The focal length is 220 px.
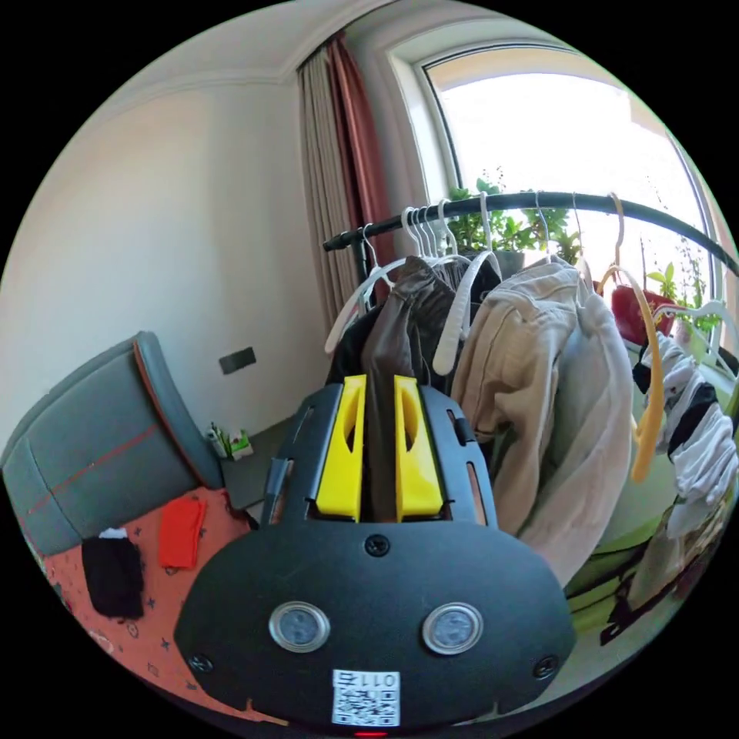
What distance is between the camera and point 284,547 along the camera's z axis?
0.042 metres

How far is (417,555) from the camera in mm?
42

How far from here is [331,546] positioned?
4.4 centimetres

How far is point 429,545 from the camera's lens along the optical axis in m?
0.044

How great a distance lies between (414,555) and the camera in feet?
0.137

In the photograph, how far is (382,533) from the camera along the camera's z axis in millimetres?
47

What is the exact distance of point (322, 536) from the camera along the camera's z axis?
4.6 cm

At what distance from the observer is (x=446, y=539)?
0.146ft

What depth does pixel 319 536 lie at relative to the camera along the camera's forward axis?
0.046 m
